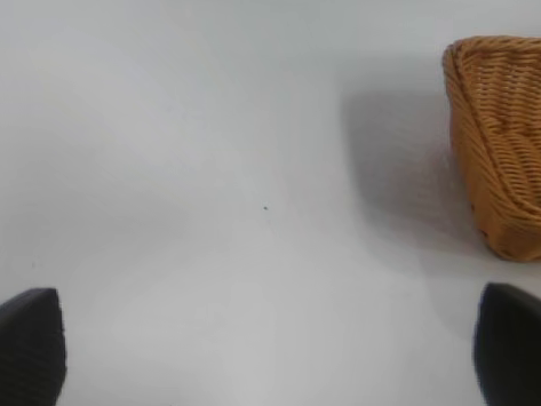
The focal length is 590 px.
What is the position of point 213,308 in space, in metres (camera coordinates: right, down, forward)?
(-0.040, 0.073, 0.412)

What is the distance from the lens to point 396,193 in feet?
1.611

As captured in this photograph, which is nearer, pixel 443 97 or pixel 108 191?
pixel 108 191

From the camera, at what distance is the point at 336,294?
0.426m

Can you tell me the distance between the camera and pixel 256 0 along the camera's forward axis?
0.659 metres

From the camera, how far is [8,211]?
0.455m

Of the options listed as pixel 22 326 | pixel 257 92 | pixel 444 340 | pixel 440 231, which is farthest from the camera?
pixel 257 92

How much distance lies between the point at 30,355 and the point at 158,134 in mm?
423

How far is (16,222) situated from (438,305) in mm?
318

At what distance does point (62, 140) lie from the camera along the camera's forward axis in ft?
1.660

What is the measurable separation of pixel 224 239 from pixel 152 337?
0.309ft

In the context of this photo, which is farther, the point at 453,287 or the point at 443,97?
the point at 443,97

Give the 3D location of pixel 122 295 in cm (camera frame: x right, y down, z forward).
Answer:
(-10.3, 6.5, 41.4)

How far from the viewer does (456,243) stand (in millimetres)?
462

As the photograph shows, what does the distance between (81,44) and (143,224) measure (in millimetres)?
237

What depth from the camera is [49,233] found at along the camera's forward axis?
1.455 ft

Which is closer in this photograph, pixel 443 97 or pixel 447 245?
pixel 447 245

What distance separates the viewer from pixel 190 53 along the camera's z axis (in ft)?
1.944

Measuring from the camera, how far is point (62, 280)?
41.9 centimetres

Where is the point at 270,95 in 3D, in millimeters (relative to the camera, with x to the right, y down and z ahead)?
(0, -102, 560)

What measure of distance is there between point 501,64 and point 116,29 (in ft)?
1.228

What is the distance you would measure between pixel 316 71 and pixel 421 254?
22.7cm

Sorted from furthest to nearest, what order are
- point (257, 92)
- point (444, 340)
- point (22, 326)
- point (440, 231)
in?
point (257, 92), point (440, 231), point (444, 340), point (22, 326)
